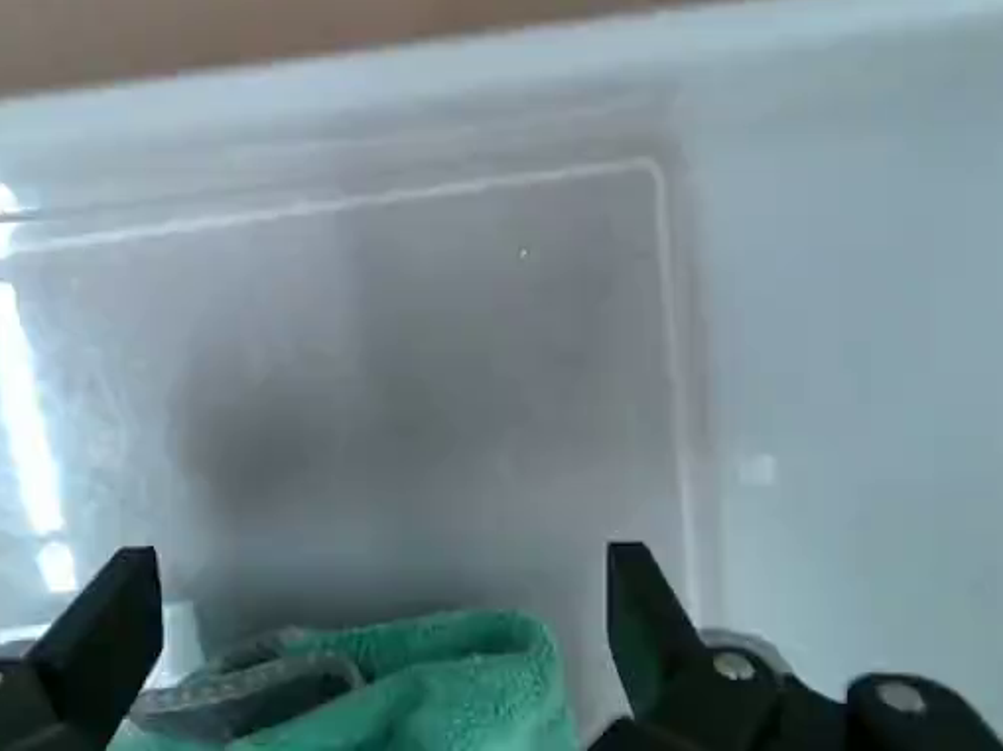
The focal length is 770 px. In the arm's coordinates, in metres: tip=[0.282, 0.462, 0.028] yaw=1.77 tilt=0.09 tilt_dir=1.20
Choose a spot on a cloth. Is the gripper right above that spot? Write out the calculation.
Cloth: at (454, 681)
Going straight down, the gripper lands at: (388, 501)
Error right in the picture: about 0.011 m
Error up in the picture: about -0.020 m
Picture right, in the arm's axes = (cos(yaw), sin(yaw)) = (cos(1.77), sin(1.77)) = (-0.198, 0.980)
Picture up, in the arm's axes = (-sin(yaw), cos(yaw)) = (-0.980, -0.198)
Move = error right * picture right + error up * picture up = 0.011 * (-0.198, 0.980) + (-0.020) * (-0.980, -0.198) = (0.017, 0.015) m
Target = tip + move = (0.282, 0.462) + (0.017, 0.015) = (0.299, 0.477) m
Distance to move = sqrt(0.017^2 + 0.015^2) = 0.023 m
Lined up (within 0.02 m)? 0.023 >= 0.02, so no
